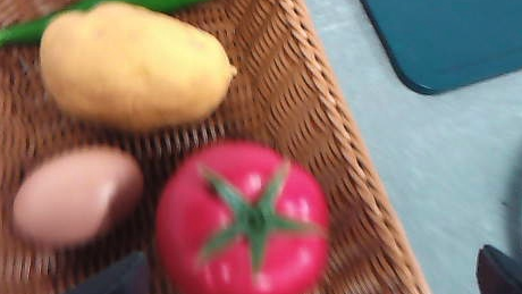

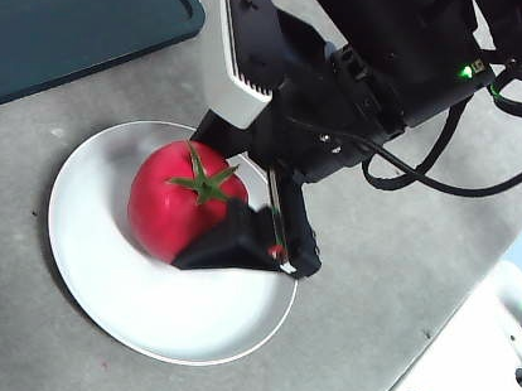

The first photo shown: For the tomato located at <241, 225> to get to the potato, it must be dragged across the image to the left.
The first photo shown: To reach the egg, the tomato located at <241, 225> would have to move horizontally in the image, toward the left.
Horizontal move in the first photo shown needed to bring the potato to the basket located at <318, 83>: right.
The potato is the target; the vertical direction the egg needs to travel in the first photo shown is up.
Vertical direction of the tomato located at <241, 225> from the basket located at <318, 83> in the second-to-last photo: down
